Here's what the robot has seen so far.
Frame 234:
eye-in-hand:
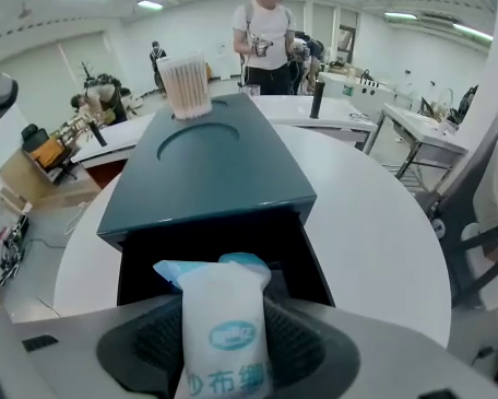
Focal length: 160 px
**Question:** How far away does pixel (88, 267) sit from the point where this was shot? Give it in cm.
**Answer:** 14.0 centimetres

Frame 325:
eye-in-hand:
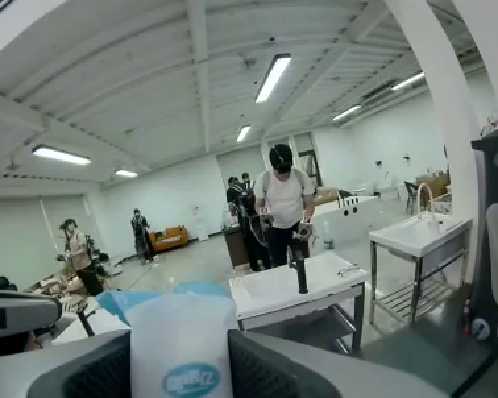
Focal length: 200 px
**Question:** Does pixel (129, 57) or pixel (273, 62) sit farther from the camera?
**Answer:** pixel (273, 62)

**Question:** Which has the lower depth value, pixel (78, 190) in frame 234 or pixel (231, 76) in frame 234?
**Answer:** pixel (78, 190) in frame 234

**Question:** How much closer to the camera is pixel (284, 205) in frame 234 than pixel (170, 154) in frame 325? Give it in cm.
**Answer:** 532.4 centimetres

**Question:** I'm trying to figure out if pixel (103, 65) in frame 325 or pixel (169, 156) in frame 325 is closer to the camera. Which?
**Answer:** pixel (103, 65) in frame 325

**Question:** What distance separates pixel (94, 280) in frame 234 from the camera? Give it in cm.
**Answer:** 13.1 centimetres

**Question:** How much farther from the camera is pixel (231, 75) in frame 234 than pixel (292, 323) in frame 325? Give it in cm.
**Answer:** 410.3 centimetres

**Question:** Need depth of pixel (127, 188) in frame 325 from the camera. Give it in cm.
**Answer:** 511.5 centimetres

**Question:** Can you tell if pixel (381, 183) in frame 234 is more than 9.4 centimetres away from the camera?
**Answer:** yes

